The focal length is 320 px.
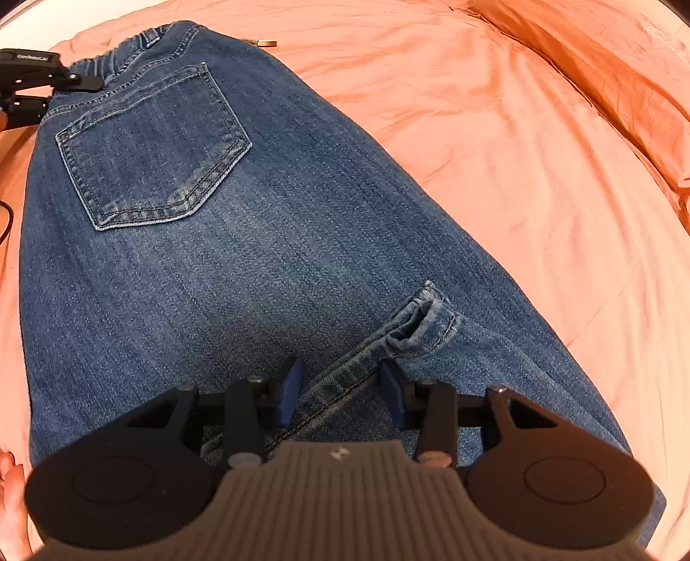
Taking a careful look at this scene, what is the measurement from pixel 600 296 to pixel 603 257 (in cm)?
4.7

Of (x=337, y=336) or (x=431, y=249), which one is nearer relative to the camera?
(x=337, y=336)

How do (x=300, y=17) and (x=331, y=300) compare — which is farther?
(x=300, y=17)

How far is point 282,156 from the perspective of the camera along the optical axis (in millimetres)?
189

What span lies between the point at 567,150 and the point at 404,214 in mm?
276

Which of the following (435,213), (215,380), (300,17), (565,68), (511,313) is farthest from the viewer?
(565,68)

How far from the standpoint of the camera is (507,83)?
0.33 m

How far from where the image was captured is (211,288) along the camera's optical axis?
5.56 inches

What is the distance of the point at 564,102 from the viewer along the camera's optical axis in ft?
1.14

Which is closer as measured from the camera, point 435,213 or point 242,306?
point 242,306

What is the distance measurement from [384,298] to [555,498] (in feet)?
0.39

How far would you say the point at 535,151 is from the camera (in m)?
0.27

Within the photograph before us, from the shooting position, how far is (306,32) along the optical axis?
0.32m

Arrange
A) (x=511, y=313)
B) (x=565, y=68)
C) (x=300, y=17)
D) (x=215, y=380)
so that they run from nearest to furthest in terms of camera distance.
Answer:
(x=215, y=380) → (x=511, y=313) → (x=300, y=17) → (x=565, y=68)

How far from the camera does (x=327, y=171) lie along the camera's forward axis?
0.607 ft

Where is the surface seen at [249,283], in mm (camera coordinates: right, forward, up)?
(-44, 144, 4)

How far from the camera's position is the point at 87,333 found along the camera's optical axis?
129 millimetres

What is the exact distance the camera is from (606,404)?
0.15 meters

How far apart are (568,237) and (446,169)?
4.70 inches

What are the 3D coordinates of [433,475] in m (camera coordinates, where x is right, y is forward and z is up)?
(0.016, 0.051, -0.034)

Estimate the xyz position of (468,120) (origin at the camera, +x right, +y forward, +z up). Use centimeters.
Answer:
(12.3, 26.9, 16.9)

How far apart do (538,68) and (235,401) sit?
656 mm

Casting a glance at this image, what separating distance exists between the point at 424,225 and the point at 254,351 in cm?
11.2
